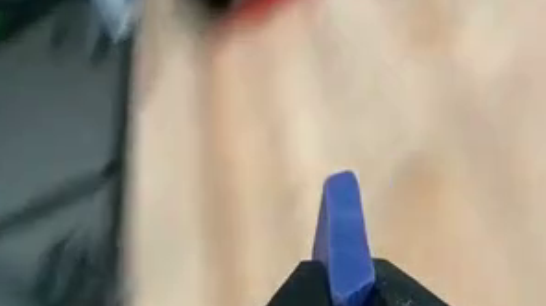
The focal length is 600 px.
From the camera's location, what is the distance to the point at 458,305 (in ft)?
0.98

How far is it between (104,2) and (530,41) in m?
0.44

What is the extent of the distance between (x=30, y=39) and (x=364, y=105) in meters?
0.50

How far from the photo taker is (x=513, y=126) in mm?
345

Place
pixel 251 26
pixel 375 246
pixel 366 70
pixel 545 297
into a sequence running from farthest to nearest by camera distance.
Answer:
pixel 251 26 → pixel 366 70 → pixel 375 246 → pixel 545 297

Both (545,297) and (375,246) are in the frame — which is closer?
(545,297)

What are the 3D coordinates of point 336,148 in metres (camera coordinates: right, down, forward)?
(0.043, -0.003, 0.403)

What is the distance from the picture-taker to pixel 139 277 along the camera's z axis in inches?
16.55

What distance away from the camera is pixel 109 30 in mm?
652

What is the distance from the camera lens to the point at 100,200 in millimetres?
496

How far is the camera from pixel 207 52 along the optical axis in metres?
0.54

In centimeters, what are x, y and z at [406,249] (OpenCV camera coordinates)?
(7.5, 5.4, 33.1)

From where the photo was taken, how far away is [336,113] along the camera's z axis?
422 millimetres

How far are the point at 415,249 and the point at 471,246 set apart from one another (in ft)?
0.10

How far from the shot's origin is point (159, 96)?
1.770 ft

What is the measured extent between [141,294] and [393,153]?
0.635 feet

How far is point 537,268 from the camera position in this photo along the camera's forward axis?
0.948 feet

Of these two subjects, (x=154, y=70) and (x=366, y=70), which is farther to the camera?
(x=154, y=70)

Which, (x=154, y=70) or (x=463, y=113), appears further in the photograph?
(x=154, y=70)

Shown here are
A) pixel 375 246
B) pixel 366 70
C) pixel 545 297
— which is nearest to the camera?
pixel 545 297

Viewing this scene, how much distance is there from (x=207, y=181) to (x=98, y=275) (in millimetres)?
100

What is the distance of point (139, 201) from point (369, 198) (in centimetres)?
19.1

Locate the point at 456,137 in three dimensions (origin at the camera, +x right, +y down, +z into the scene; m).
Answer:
(0.110, -0.009, 0.360)
